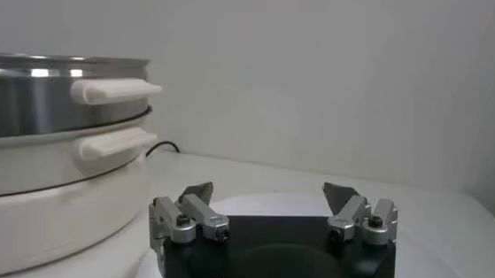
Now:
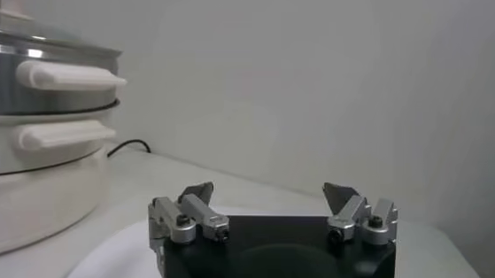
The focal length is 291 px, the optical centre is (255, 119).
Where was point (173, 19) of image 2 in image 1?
[184, 21]
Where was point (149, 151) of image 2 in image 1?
[178, 151]
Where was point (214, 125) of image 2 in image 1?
[237, 118]
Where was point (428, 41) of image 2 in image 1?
[438, 12]
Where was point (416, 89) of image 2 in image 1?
[431, 61]
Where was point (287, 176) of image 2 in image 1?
[312, 160]
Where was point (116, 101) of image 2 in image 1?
[149, 107]
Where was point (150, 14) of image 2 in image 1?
[162, 19]
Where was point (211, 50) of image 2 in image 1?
[225, 47]
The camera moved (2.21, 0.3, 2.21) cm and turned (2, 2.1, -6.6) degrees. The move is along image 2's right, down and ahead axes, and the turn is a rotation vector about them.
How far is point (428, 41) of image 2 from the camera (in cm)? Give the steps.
Match in image 1: (438, 12)
Lens distortion: small
Corrected for the turn = (438, 12) rotated by (-2, -2.1, 6.6) degrees = (432, 46)
Parallax in y = 46 - 41 = 5 px, too small to triangulate
Estimated depth ≈ 48.2 cm
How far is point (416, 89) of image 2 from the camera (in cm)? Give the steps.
Match in image 1: (431, 61)
Lens distortion: small
Corrected for the turn = (431, 61) rotated by (-2, -2.1, 6.6) degrees = (421, 92)
Parallax in x = 421 - 416 = 5 px, too small to triangulate
Estimated depth ≈ 49.6 cm
